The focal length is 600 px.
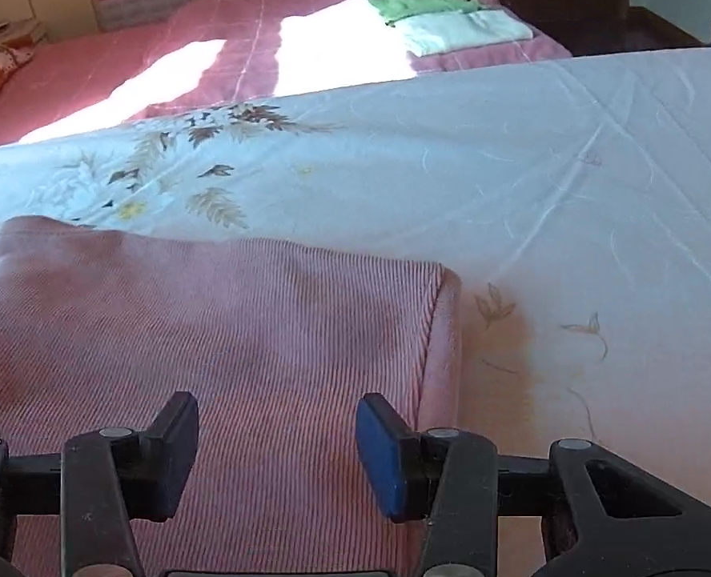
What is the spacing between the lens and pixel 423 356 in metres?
0.22

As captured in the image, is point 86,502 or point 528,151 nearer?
point 86,502

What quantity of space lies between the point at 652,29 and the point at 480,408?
3.16 meters

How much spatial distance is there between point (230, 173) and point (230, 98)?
0.74 metres

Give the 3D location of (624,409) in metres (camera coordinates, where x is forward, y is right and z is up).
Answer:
(0.215, 0.106, -0.048)

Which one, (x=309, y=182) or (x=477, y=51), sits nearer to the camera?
(x=309, y=182)

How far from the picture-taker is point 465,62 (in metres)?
1.08

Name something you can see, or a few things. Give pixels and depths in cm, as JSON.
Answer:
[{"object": "garment", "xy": [198, 334], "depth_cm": 23.6}]

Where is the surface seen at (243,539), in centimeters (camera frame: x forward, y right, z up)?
(17.2, -3.3, -7.8)

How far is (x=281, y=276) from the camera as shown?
255 mm

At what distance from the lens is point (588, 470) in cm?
8.6

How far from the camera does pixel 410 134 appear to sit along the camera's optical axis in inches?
14.87

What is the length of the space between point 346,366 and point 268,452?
0.147 feet

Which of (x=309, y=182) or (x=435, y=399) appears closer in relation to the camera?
(x=435, y=399)

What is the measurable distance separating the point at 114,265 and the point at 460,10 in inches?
48.80

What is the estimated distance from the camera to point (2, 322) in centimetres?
22.2

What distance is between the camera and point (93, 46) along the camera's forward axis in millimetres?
1651

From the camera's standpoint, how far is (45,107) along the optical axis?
1.31 m
